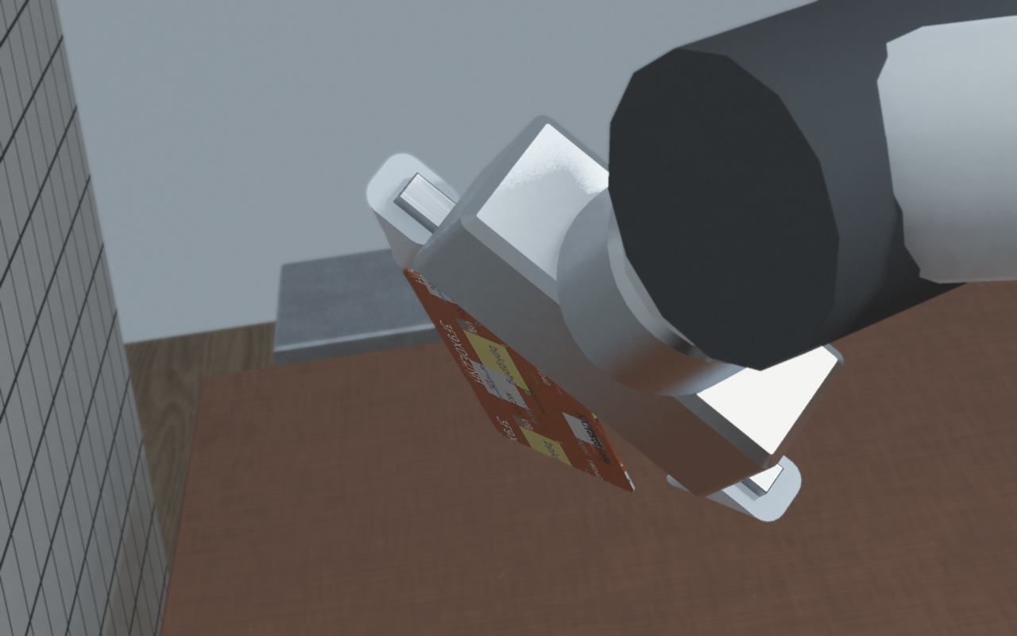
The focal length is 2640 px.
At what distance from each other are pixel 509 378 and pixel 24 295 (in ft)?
2.021

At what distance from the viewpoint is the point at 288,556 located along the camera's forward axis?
4.519 ft

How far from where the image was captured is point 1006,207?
1.625 ft

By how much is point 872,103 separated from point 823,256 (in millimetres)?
32

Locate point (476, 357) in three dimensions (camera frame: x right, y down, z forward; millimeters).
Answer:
(-9, 12, 773)

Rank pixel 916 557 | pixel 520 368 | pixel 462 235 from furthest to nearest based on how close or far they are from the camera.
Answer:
pixel 916 557, pixel 520 368, pixel 462 235

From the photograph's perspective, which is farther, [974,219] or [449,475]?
[449,475]

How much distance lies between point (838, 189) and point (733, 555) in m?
0.814

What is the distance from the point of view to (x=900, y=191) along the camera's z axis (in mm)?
508

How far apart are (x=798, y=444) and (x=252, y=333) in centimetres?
337.2

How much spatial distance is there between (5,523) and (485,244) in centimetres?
60.3

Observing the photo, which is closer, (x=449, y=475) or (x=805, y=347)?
(x=805, y=347)

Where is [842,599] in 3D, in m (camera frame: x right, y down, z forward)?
(0.156, 0.132, 1.237)

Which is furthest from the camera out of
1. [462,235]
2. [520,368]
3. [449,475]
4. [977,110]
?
[449,475]

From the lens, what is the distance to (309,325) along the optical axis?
3088 mm

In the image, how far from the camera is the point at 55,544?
4.322 ft

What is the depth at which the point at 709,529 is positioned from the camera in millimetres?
1334

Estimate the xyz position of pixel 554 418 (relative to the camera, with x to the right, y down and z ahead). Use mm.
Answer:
(13, 29, 775)

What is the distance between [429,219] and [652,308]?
0.115m

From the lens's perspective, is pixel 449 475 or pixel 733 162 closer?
pixel 733 162

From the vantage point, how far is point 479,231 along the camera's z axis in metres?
0.647

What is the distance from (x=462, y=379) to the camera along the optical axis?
1.599m

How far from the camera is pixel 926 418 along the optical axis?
1.436 metres
